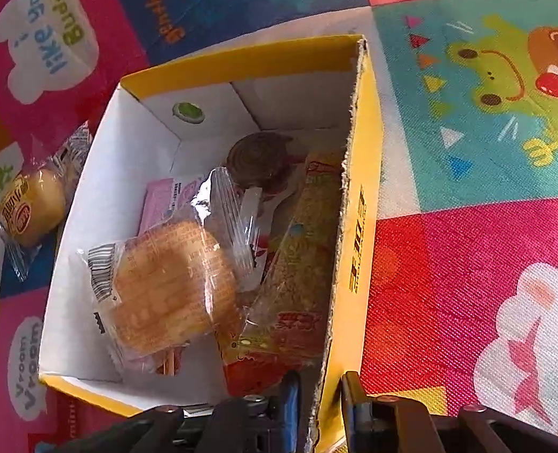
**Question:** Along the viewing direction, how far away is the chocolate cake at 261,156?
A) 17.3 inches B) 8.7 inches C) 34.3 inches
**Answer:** B

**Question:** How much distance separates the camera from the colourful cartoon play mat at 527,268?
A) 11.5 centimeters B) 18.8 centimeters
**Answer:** B

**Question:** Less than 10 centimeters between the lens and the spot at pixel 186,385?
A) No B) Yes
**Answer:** A

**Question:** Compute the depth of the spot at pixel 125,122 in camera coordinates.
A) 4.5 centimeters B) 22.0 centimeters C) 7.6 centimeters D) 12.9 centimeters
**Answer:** B

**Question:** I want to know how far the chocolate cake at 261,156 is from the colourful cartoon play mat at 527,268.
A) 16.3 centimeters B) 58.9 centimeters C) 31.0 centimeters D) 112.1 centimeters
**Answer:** A

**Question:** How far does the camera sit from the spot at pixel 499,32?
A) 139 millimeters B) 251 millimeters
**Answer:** B

